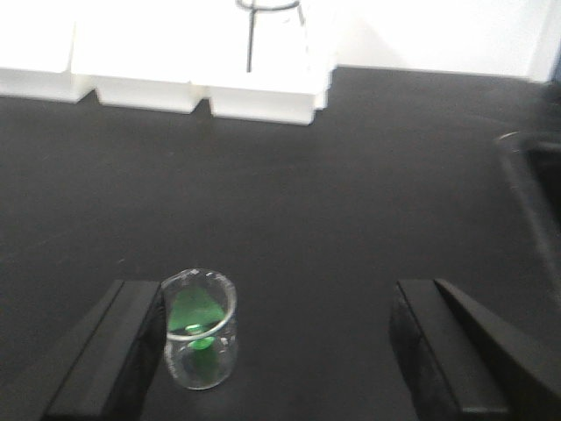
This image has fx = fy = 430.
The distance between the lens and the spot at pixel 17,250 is 37 centimetres.
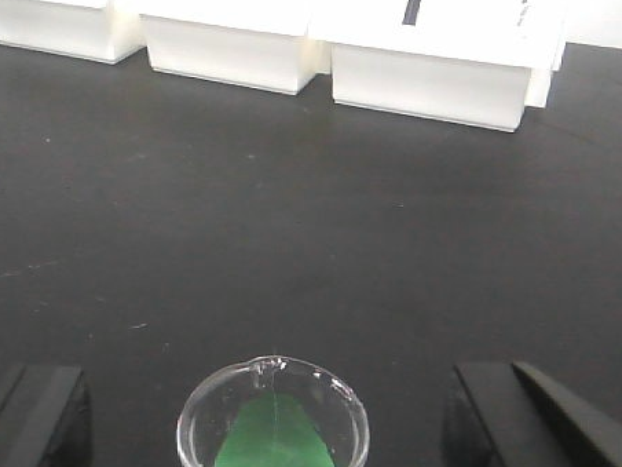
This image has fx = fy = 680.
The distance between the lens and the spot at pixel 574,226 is 37 centimetres.
